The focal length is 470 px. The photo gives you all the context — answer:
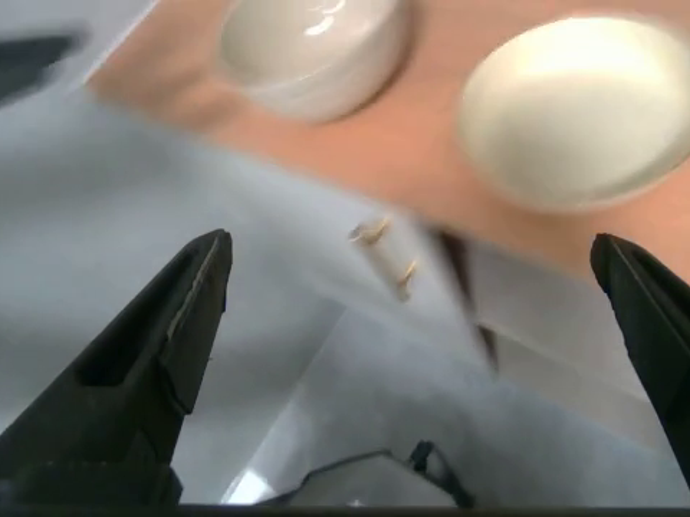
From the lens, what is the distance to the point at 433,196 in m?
0.283

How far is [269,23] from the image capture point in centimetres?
38.5

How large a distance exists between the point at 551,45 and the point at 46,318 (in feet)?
2.189

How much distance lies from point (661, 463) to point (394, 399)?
50.1 centimetres

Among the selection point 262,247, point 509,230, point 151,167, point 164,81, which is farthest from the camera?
point 262,247

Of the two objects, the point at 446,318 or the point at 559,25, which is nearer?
the point at 559,25

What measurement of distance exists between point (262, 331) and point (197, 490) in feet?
1.241

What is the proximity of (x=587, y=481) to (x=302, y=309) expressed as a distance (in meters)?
0.640

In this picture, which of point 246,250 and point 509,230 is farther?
point 246,250

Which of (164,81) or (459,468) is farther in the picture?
(459,468)

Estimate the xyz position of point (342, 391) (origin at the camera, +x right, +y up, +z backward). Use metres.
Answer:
(-0.003, -0.303, -1.080)

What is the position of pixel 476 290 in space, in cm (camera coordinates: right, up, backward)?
(17.3, -4.3, -61.1)

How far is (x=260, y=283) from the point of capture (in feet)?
3.031

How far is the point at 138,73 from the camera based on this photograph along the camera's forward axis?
475 mm

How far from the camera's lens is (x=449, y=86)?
0.322 m

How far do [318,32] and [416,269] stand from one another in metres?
0.235

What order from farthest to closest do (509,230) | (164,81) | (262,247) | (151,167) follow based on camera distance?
1. (262,247)
2. (151,167)
3. (164,81)
4. (509,230)

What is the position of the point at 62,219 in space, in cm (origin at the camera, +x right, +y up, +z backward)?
(-33.7, 4.7, -59.1)

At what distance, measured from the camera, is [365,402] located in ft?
3.424

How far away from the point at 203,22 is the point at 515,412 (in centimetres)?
82.6

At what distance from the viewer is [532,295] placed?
58.0 centimetres

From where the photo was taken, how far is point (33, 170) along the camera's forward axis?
544 millimetres

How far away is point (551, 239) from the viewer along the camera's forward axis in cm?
24.5
